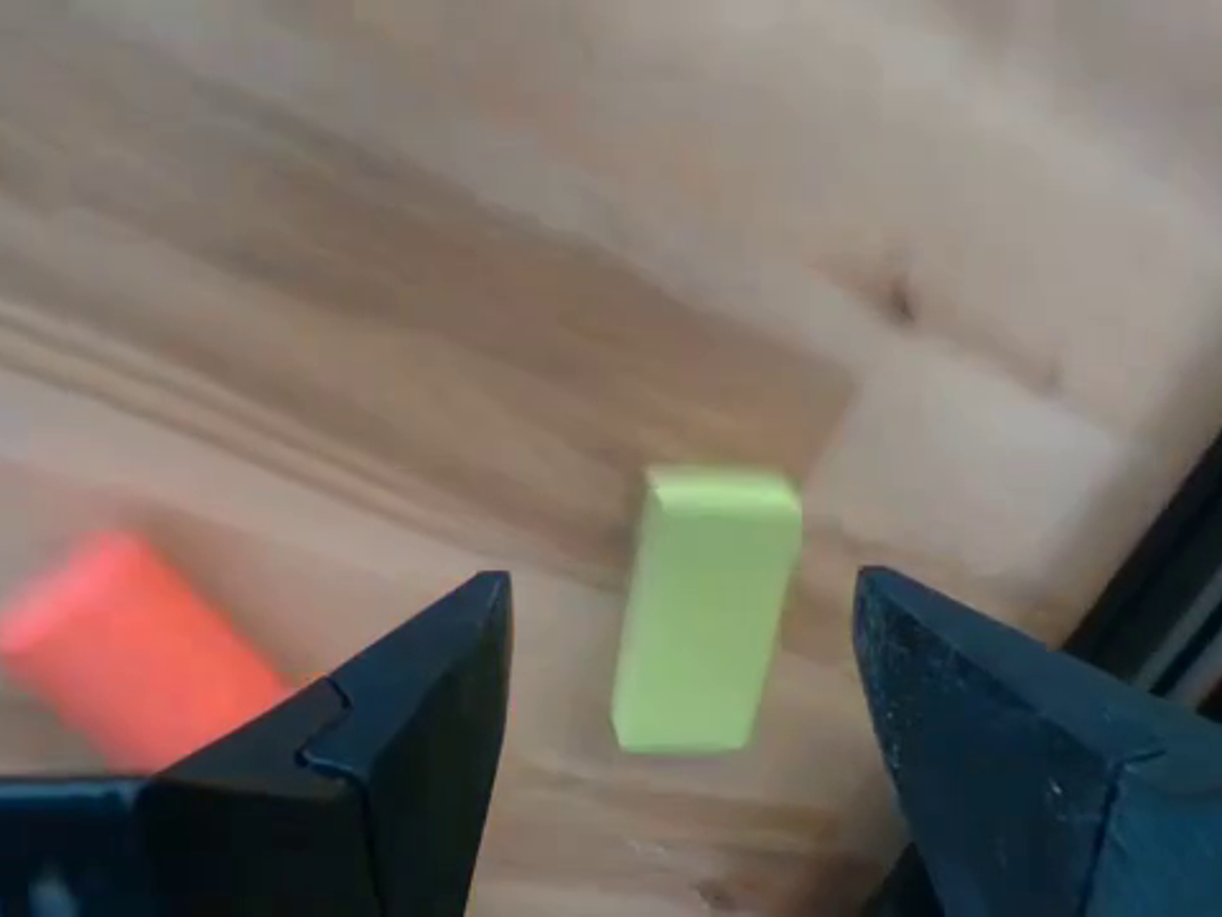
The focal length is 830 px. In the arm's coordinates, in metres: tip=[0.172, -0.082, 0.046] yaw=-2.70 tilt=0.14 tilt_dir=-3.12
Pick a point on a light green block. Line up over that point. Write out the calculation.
Light green block: at (719, 531)
Spot straight below the gripper: (632, 435)
Offset right in the image ~ 0.016 m
Offset up in the image ~ -0.016 m
Image right, in the arm's axes = (cos(yaw), sin(yaw)) = (cos(-2.70), sin(-2.70)) = (-0.904, -0.427)
Image up, in the arm's axes = (-sin(yaw), cos(yaw)) = (0.427, -0.904)
Move = offset right * image right + offset up * image up = 0.016 * (-0.904, -0.427) + (-0.016) * (0.427, -0.904) = (-0.021, 0.008) m
Goal = tip + move = (0.172, -0.082) + (-0.021, 0.008) = (0.151, -0.074) m
Length of the move = sqrt((-0.021)**2 + 0.008**2) = 0.022 m
Lined up already (within 0.02 m)? 0.022 >= 0.02, so no
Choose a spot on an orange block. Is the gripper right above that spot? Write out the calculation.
Orange block: at (108, 638)
Spot straight below the gripper: (632, 435)
Offset right in the image ~ -0.100 m
Offset up in the image ~ -0.030 m
Image right, in the arm's axes = (cos(yaw), sin(yaw)) = (cos(-2.70), sin(-2.70)) = (-0.904, -0.427)
Image up, in the arm's axes = (-sin(yaw), cos(yaw)) = (0.427, -0.904)
Move = offset right * image right + offset up * image up = -0.100 * (-0.904, -0.427) + (-0.030) * (0.427, -0.904) = (0.078, 0.070) m
Goal = tip + move = (0.172, -0.082) + (0.078, 0.070) = (0.250, -0.012) m
Length of the move = sqrt(0.078**2 + 0.070**2) = 0.105 m
Lined up (within 0.02 m)? 0.105 >= 0.02, so no
